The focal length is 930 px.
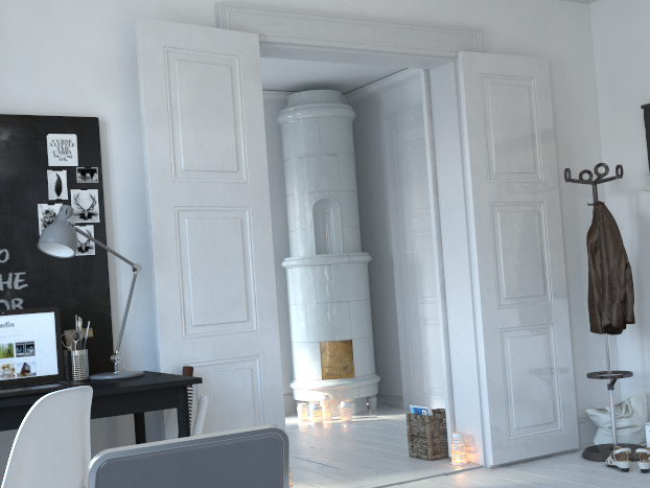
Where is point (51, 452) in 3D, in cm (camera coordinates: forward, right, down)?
(275, -82, 62)

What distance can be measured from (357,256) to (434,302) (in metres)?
0.75

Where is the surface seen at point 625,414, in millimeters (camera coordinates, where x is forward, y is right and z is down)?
(5491, 1779, 1009)

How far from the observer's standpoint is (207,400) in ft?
13.0

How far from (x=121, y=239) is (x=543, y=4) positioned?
3.07m

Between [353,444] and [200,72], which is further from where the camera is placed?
[353,444]

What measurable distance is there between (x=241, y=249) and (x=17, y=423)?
150 cm

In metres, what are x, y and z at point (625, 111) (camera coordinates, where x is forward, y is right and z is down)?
(5.70, 1.84, -0.81)

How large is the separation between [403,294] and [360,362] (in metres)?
0.69

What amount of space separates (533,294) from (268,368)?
5.79 ft

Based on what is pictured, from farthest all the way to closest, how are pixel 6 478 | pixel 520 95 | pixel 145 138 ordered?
1. pixel 520 95
2. pixel 145 138
3. pixel 6 478

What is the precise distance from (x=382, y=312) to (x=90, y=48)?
4.54 metres

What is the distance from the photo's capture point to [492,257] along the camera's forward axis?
5.24m

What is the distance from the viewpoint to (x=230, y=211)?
442cm

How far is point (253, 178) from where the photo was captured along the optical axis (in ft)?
14.8

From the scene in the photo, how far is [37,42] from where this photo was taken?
13.5 feet

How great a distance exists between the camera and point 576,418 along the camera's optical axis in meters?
5.48

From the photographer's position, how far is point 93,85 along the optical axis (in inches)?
167

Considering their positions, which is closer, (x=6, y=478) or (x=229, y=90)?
(x=6, y=478)

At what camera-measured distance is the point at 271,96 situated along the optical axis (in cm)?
807

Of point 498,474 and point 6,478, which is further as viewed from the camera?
point 498,474

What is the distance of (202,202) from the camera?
4313mm

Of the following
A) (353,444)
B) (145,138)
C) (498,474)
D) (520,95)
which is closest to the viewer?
(145,138)
